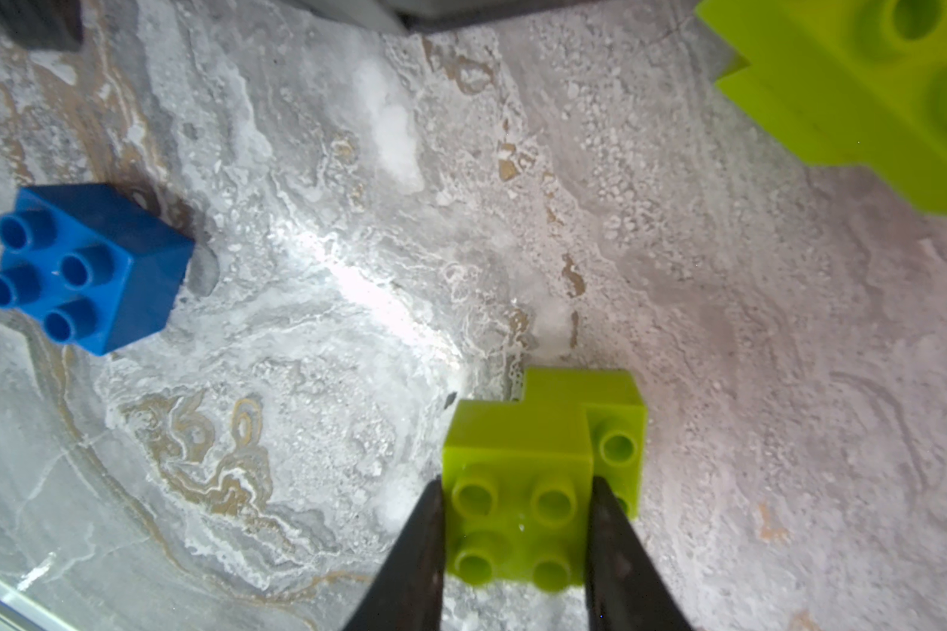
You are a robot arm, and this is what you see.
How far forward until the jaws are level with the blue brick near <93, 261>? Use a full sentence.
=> The gripper's remaining advance to be level with the blue brick near <93, 261> is 1.0 in.
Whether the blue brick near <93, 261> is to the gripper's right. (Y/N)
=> N
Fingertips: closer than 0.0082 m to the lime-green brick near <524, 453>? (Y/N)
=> N
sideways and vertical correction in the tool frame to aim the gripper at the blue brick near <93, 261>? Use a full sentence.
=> To line the gripper up with the blue brick near <93, 261> in its own frame, it should move 4.1 in to the left and 1.8 in up.
